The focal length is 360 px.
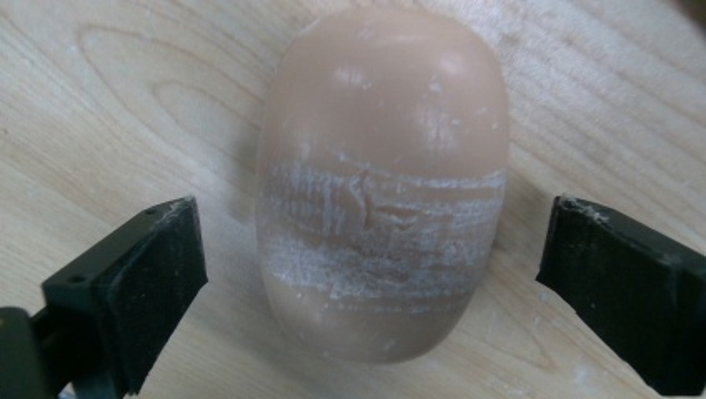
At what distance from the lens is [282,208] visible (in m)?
0.07

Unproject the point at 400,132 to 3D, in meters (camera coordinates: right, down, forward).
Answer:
(0.008, -0.012, 0.064)

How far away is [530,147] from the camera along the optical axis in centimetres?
9.6

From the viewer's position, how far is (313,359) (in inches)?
5.08

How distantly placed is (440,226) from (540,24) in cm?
5.7

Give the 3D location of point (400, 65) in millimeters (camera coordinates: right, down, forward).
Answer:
(8, -23, 63)

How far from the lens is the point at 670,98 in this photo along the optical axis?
0.296ft

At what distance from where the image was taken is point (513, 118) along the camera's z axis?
94mm

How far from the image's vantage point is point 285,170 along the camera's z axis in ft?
0.23

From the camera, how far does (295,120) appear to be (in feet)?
0.22

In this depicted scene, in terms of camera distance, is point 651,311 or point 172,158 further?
point 172,158

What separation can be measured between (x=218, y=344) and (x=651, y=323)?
123mm

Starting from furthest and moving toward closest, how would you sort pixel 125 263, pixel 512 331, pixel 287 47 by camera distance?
pixel 512 331 > pixel 287 47 > pixel 125 263

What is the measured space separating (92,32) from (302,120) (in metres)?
0.07

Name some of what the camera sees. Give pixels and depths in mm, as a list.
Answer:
- tan oval soap bar (383, 150): 65 mm

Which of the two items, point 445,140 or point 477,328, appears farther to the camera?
point 477,328

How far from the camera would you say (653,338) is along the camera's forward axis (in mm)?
65

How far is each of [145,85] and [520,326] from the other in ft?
0.44
